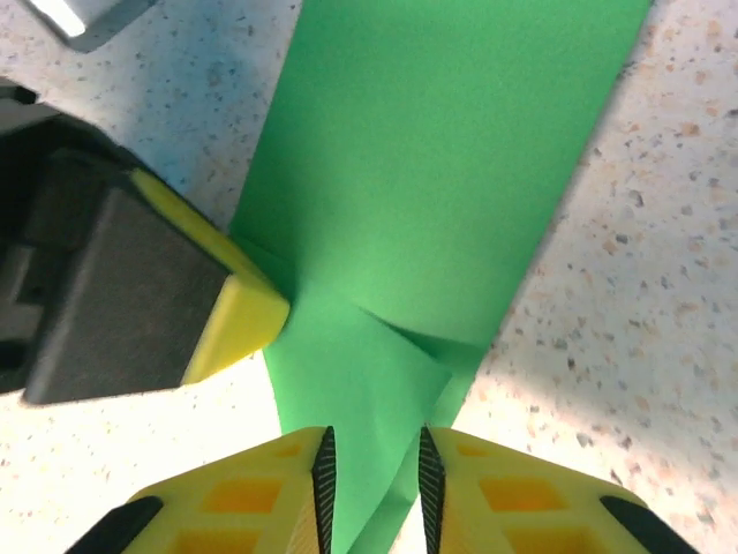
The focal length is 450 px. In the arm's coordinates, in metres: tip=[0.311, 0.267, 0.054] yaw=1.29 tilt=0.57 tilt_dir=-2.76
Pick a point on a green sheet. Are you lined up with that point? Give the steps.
Green sheet: at (429, 126)
Going straight down, the gripper lands at: (433, 393)
Error right in the image ≈ 0.000 m
Error up in the image ≈ 0.079 m
Image right, in the arm's axes = (cos(yaw), sin(yaw)) = (cos(1.29), sin(1.29)) = (0.277, 0.961)
Image up, in the arm's axes = (-sin(yaw), cos(yaw)) = (-0.961, 0.277)
Move = error right × image right + error up × image up = 0.000 × (0.277, 0.961) + 0.079 × (-0.961, 0.277) = (-0.076, 0.022) m
New position = tip + move = (0.311, 0.267) + (-0.076, 0.022) = (0.235, 0.289) m
Length of the move = √((-0.076)² + 0.022²) = 0.079 m
Lined up (within 0.02 m)? 0.079 ≥ 0.02, so no
